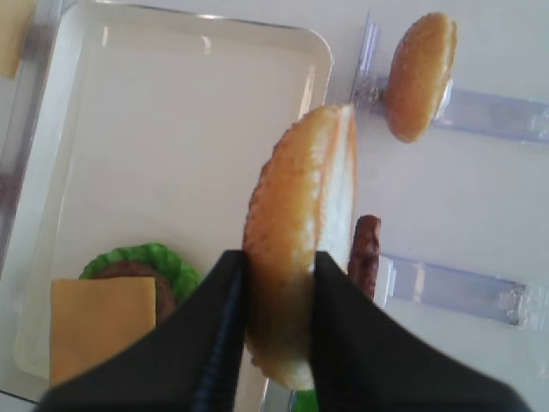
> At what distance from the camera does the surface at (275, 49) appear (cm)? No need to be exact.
37cm
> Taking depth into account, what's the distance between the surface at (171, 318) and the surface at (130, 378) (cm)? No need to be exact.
2cm
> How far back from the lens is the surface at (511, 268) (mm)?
338mm
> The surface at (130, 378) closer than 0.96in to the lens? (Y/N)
N
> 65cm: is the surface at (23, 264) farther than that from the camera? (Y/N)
N
